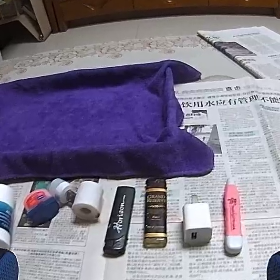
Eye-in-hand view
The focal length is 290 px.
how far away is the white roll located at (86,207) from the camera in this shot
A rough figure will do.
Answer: Seen from the camera, the white roll located at (86,207) lies at a depth of 11 inches.
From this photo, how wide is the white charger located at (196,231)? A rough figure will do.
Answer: Side to side, the width of the white charger located at (196,231) is about 1 inch.
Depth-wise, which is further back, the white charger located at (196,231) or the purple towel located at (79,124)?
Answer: Seen from the camera, of the white charger located at (196,231) and the purple towel located at (79,124) the further one is the purple towel.
